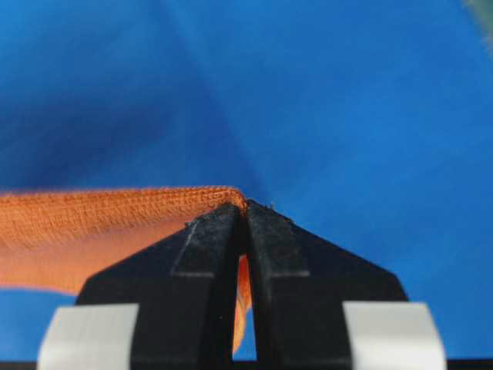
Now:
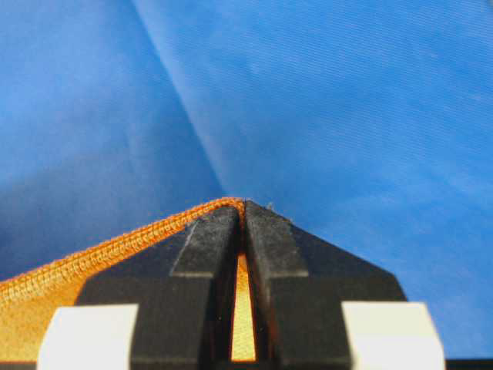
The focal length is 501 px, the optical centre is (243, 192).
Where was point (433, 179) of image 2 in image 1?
[437, 147]
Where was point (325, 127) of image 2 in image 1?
[346, 110]
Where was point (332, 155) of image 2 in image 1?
[353, 132]
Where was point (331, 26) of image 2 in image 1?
[348, 31]
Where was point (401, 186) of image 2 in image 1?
[411, 154]
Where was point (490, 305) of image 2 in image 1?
[489, 246]
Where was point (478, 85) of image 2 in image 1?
[472, 71]
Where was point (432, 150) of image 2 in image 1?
[435, 125]
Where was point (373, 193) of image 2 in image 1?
[388, 161]
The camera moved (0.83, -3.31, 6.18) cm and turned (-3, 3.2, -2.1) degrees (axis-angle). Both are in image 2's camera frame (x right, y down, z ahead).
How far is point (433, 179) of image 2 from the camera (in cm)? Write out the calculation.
Match in image 1: (437, 147)
Lens distortion: small
Corrected for the turn = (437, 147) rotated by (3, -3.2, 2.1) degrees = (408, 128)
Shift in y = 128 − 179 = -51 px
Pixels from centre = 128 − 192 = -64 px
Depth = (focal length × move down − pixels from centre × move ahead) / shift = (501 × (-3.31) − (-64) × 6.18) / (-51) = (-1658.31 − (-395.52)) / (-51) = -1262.79 / (-51) = 24.8 cm
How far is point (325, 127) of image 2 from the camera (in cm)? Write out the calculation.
Match in image 1: (346, 110)
Lens distortion: small
Corrected for the turn = (346, 110) rotated by (3, -3.2, 2.1) degrees = (321, 87)
Shift in y = 87 − 127 = -40 px
Pixels from centre = 87 − 192 = -105 px
Depth = (focal length × move down − pixels from centre × move ahead) / shift = (501 × (-3.31) − (-105) × 6.18) / (-40) = (-1658.31 − (-648.9)) / (-40) = -1009.41 / (-40) = 25.2 cm
